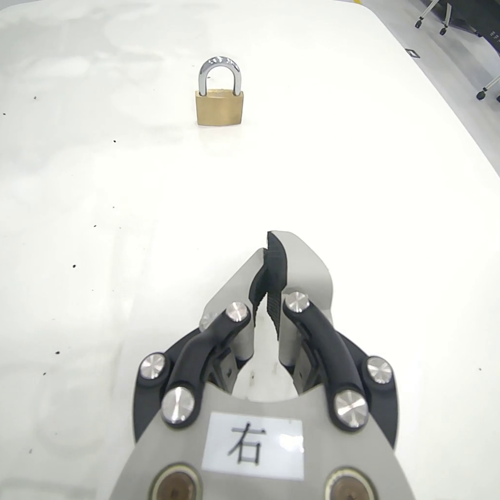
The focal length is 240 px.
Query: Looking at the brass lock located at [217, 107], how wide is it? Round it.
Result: 4 cm
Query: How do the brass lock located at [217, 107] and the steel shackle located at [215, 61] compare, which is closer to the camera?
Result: the steel shackle
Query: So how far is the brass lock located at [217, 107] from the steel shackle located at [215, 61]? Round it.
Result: 4 cm
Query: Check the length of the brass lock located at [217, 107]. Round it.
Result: 6 cm
